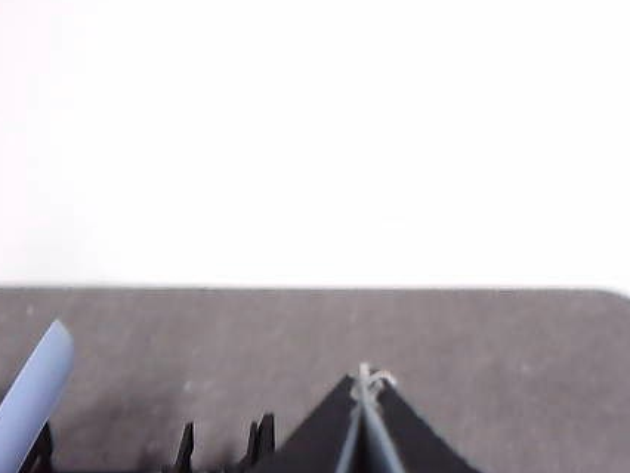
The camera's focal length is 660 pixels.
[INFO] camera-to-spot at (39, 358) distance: 437 mm
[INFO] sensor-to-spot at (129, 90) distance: 733 mm
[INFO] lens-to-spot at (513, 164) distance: 760 mm
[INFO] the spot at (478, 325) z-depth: 775 mm
